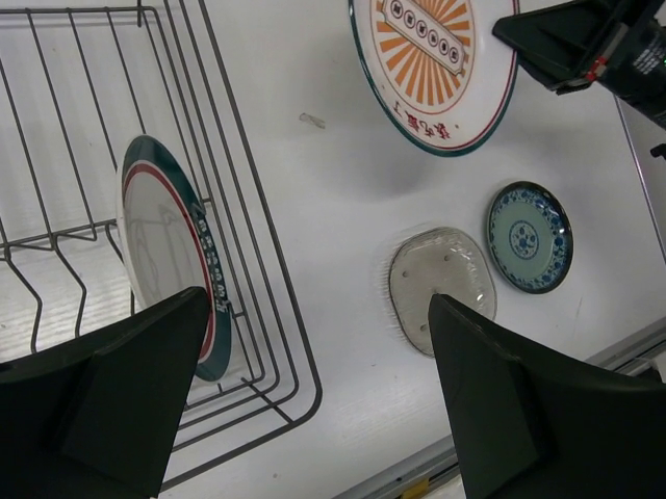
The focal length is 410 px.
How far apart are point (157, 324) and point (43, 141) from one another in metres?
0.331

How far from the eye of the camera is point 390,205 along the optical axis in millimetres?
475

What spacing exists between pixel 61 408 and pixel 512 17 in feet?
1.333

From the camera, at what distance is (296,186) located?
43.4 centimetres

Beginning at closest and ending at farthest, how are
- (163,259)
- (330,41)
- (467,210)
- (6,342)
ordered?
(163,259)
(6,342)
(330,41)
(467,210)

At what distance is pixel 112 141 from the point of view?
0.369 meters

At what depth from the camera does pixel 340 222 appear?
448 millimetres

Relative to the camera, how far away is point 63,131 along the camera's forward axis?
0.353 m

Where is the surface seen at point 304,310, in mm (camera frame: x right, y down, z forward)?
(-29, 58, 420)

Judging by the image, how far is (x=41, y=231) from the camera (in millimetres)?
338

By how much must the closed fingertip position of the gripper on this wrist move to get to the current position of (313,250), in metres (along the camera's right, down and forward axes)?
(-0.014, -0.020, 0.282)

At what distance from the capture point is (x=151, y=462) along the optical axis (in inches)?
4.21

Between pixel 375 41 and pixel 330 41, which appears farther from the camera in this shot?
pixel 330 41

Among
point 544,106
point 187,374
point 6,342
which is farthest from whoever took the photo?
point 544,106

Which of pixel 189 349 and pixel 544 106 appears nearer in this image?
pixel 189 349

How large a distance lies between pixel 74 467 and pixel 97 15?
1.432ft

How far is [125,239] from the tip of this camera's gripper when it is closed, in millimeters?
116

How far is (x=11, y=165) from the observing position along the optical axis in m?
0.336

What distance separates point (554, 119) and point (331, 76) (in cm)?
36.0

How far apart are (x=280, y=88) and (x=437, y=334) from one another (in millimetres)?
381

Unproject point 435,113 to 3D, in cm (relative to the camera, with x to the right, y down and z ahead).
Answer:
(8.1, -11.0, 32.0)

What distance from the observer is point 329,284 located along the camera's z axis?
433 mm

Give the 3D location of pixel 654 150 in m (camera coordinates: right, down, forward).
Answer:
(0.297, -0.095, 0.373)

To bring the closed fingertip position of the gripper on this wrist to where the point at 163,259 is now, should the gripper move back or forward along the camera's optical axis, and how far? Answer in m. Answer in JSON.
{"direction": "forward", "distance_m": 0.123}

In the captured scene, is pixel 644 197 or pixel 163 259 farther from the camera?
pixel 644 197

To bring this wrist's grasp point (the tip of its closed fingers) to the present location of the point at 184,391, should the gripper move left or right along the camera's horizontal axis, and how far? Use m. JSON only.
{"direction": "left", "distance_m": 0.041}

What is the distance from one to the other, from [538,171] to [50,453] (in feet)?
2.074
